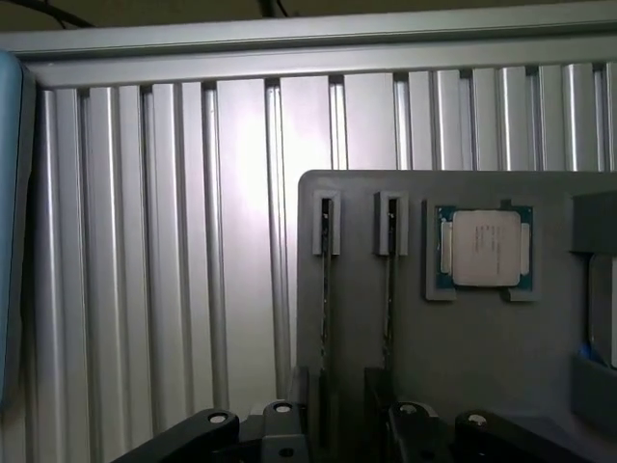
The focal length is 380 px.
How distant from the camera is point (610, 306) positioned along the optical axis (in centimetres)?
19.7

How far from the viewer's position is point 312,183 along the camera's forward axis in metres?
0.23

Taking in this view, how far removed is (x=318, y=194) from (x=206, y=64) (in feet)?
0.38

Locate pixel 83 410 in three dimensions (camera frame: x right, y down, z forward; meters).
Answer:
(-0.141, 0.110, 0.236)

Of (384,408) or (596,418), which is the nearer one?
(384,408)

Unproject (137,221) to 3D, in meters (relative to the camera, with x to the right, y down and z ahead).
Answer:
(-0.107, -0.009, 0.237)

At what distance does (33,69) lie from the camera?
24.0 centimetres

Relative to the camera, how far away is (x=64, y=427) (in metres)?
0.24

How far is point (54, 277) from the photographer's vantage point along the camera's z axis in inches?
9.35

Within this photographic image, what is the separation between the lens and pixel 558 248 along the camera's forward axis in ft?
0.72

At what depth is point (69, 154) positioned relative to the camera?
0.24m

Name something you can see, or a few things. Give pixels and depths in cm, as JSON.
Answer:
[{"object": "ribbed aluminium table", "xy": [174, 251], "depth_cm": 23.7}, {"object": "twin stick", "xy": [390, 290], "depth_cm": 22.0}, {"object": "grey parts tray", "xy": [482, 377], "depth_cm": 22.2}, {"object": "square processor chip", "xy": [482, 247], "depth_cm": 21.0}, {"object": "ram", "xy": [327, 290], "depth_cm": 21.3}]

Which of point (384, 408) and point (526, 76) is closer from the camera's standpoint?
point (384, 408)

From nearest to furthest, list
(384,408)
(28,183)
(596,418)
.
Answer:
(384,408) → (596,418) → (28,183)

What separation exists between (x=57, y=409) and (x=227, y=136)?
20.3 cm

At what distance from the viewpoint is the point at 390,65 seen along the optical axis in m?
0.23

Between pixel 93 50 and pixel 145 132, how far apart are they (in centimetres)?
6.0

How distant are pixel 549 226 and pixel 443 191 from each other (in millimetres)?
66
